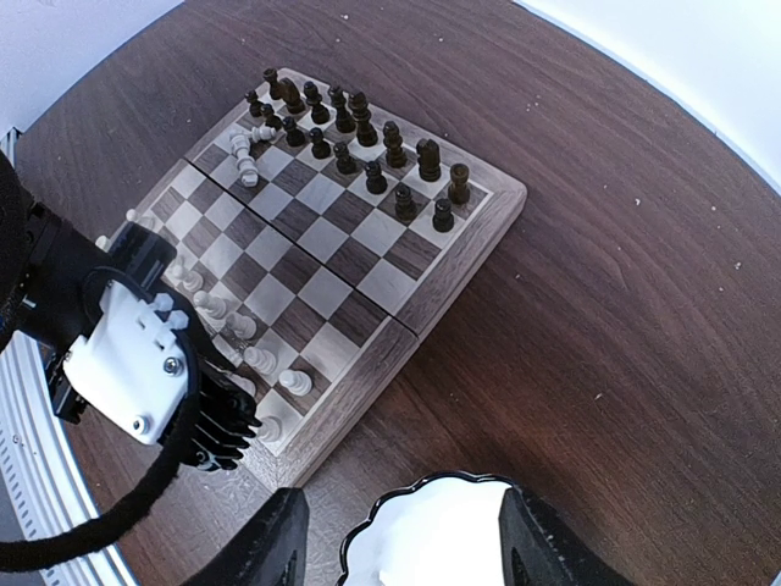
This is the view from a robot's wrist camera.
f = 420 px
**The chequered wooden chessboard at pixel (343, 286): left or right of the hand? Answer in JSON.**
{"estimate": "left"}

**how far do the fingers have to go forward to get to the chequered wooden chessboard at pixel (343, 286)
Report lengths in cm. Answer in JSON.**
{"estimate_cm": 20.0}

